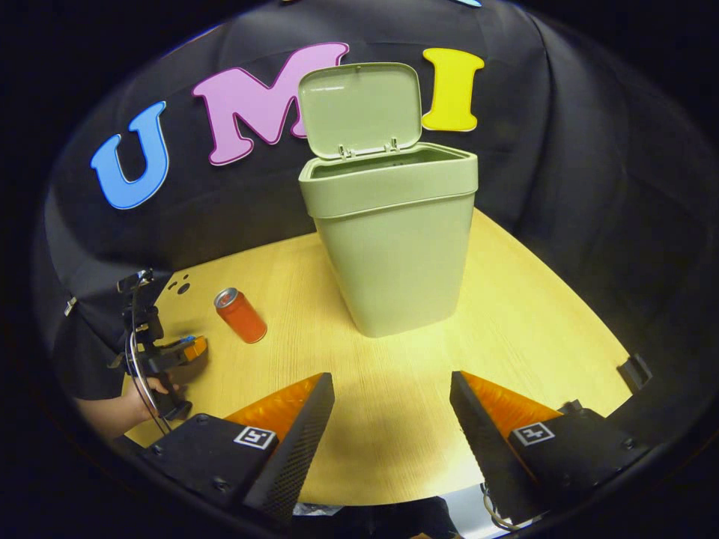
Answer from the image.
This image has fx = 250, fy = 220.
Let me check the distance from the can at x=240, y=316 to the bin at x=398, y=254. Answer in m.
0.303 metres

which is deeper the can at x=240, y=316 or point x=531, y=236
point x=531, y=236

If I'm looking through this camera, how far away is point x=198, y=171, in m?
0.455 metres

